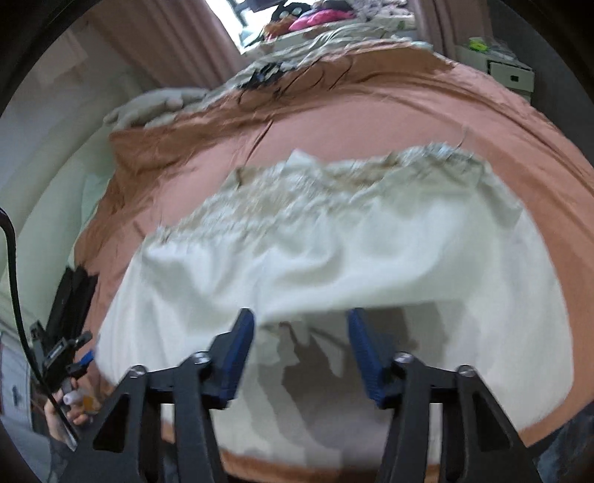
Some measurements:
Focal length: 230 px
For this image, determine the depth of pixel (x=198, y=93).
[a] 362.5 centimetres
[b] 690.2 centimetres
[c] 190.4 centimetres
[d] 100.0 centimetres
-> d
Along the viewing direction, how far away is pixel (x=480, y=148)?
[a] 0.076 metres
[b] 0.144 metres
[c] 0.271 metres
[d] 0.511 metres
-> c
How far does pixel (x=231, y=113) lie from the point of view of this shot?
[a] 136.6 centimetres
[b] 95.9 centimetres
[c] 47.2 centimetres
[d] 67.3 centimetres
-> d
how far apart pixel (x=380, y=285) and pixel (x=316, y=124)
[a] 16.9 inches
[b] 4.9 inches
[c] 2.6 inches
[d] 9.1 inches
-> a
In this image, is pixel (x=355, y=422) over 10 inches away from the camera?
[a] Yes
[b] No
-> b
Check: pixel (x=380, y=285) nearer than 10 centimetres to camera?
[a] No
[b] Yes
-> a
